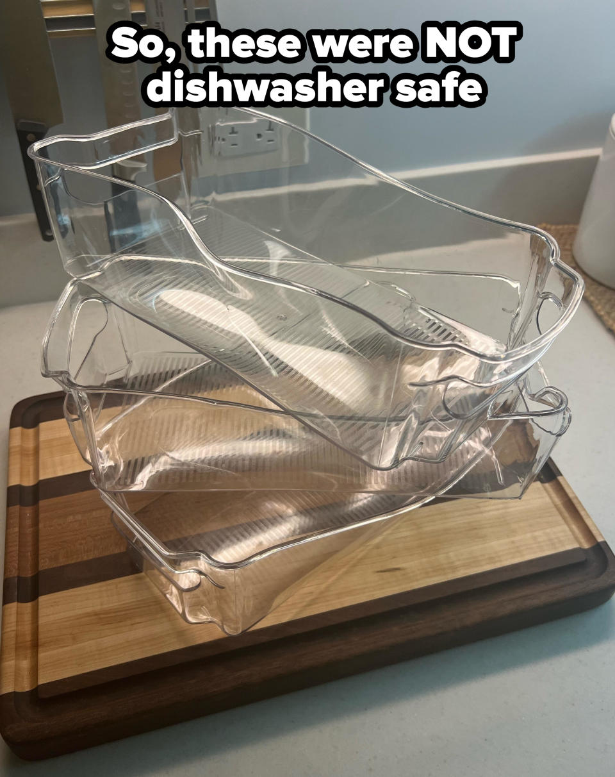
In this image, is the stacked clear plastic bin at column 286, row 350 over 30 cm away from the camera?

Yes

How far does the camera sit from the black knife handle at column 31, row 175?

90.2 cm

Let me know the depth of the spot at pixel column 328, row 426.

67.3 cm

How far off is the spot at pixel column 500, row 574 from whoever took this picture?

74.3 cm

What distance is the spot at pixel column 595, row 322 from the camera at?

105.2 cm

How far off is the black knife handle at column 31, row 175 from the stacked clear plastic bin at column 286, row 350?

34.8 cm

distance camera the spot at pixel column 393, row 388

67.0 cm

